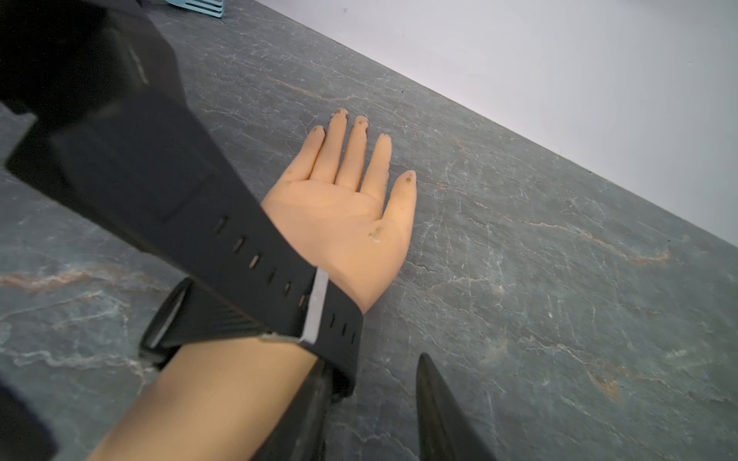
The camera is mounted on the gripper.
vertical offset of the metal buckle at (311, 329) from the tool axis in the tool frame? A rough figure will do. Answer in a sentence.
Measured in the wrist cam image, the metal buckle at (311, 329)'s vertical distance from the end effector's aim line is 0.02 m up.
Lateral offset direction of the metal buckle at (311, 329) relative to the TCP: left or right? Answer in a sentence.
Horizontally, the metal buckle at (311, 329) is offset from the gripper to the left.
